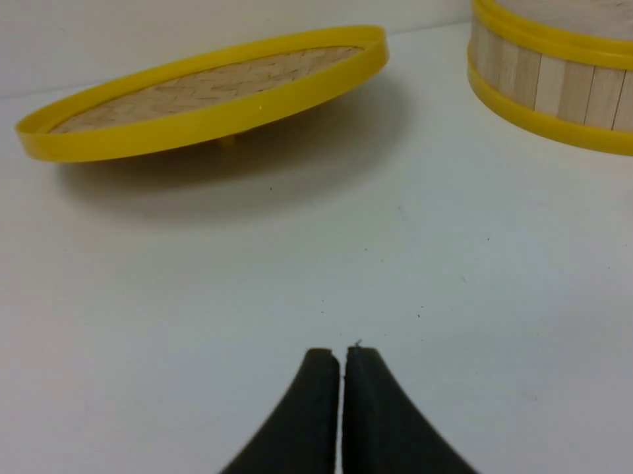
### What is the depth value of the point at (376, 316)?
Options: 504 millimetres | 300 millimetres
300 millimetres

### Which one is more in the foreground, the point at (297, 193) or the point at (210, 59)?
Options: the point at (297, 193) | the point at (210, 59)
the point at (297, 193)

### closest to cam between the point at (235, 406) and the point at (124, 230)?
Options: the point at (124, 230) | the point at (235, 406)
the point at (235, 406)

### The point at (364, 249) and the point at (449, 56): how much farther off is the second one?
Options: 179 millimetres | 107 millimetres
179 millimetres

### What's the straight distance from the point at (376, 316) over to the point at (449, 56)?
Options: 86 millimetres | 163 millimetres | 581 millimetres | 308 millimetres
308 millimetres

